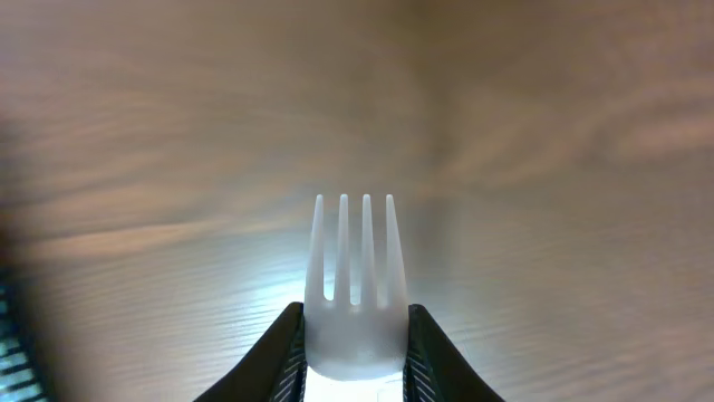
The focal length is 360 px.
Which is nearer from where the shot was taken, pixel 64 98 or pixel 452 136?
pixel 452 136

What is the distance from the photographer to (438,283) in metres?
0.23

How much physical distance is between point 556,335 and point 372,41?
213 millimetres

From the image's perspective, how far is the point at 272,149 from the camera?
22.8cm

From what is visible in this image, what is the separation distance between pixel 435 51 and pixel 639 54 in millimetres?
110

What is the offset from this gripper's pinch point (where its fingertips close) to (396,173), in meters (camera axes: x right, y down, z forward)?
(0.026, -0.050, 0.127)

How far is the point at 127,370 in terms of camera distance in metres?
0.27

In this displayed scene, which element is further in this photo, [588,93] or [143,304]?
[143,304]

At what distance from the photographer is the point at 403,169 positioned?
0.724ft

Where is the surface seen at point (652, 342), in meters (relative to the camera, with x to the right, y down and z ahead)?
(0.184, 0.088, 0.221)

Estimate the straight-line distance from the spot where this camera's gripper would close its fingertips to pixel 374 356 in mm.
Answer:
12

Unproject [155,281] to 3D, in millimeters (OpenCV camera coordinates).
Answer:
(-139, 58, 252)

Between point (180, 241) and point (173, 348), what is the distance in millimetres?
82

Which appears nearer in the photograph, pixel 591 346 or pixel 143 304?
pixel 591 346

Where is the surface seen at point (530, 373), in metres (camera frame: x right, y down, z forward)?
(0.115, 0.113, 0.232)

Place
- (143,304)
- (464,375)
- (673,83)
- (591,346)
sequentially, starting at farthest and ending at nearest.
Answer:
1. (143,304)
2. (591,346)
3. (673,83)
4. (464,375)

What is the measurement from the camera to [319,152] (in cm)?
22.5

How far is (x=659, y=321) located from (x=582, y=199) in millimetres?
90

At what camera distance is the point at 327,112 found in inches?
8.67

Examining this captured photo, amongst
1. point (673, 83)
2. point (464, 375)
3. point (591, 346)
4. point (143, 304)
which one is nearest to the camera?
point (464, 375)

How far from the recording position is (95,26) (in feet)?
0.75

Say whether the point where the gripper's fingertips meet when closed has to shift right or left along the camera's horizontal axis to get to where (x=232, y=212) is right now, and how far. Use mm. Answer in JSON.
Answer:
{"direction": "left", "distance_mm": 79}

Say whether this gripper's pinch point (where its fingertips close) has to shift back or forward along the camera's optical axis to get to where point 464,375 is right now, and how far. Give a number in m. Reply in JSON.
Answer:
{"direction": "back", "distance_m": 0.033}

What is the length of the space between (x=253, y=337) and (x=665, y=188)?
0.27 m

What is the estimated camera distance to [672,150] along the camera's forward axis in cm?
20.2

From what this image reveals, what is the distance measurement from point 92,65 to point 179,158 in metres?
0.08

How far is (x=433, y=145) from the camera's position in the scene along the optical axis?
0.710 ft
